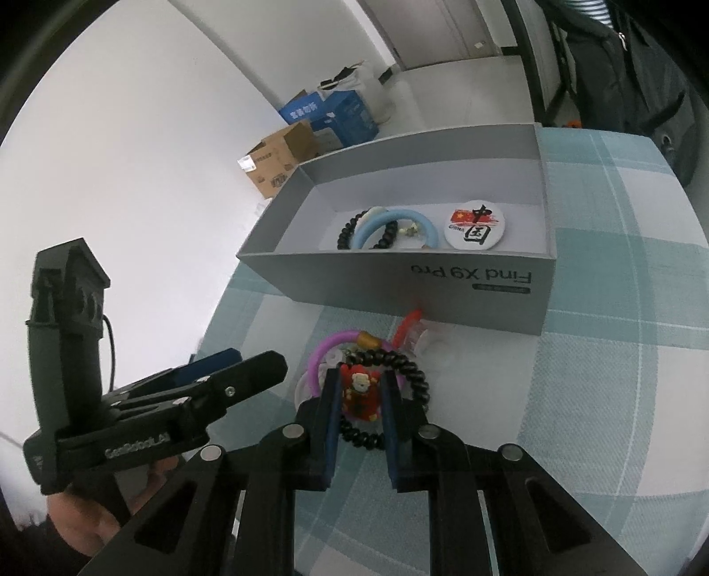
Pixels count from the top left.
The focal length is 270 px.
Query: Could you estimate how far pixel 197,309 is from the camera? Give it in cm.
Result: 90.0 centimetres
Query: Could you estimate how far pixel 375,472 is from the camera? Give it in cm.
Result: 12.2 centimetres
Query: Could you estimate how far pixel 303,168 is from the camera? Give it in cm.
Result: 20.0 centimetres
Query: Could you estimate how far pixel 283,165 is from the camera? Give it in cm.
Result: 83.2 centimetres
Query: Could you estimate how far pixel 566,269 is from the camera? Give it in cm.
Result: 12.0 centimetres
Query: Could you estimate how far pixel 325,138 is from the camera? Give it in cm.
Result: 107.3 centimetres
